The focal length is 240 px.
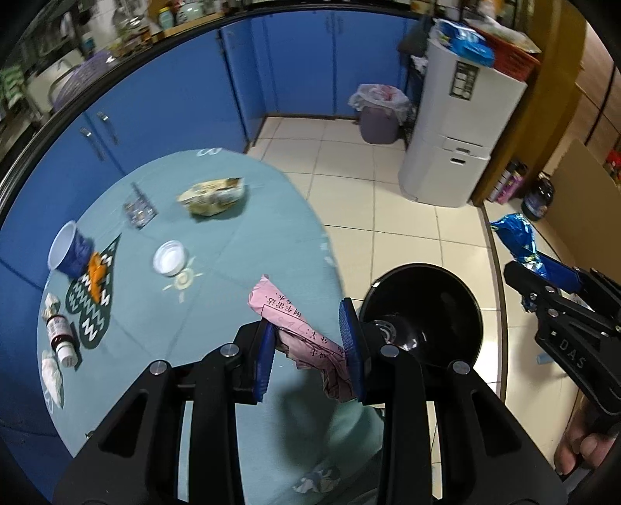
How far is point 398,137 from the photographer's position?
4.149 feet

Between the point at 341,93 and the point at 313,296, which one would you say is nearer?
the point at 313,296

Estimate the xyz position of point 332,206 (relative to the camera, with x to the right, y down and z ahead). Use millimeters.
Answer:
(98, -184, 1021)

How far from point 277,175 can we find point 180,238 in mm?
144

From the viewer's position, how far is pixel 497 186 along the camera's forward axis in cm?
85.7

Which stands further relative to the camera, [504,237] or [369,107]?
[369,107]

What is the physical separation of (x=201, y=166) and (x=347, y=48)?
46.34 inches

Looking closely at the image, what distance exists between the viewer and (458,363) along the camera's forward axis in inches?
2.47

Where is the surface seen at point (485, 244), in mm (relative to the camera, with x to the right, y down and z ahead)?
(804, -23, 882)

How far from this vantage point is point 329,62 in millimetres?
1026

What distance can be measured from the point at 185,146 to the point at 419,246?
0.978 metres

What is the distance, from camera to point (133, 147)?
1.591 feet

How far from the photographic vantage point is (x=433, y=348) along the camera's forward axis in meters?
0.456

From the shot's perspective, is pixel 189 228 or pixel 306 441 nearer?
pixel 306 441

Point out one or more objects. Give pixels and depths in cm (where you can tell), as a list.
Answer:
- orange scrap [96,274]
- round table [217,241]: 24.8 cm
- white cap [66,355]
- black trash bin [435,307]: 44.6 cm
- white round lid [170,257]: 23.3 cm
- blue paper cup [70,251]

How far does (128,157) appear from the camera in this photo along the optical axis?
47.8 centimetres

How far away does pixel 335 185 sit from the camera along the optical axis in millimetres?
1084

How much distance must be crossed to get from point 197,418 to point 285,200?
0.245m
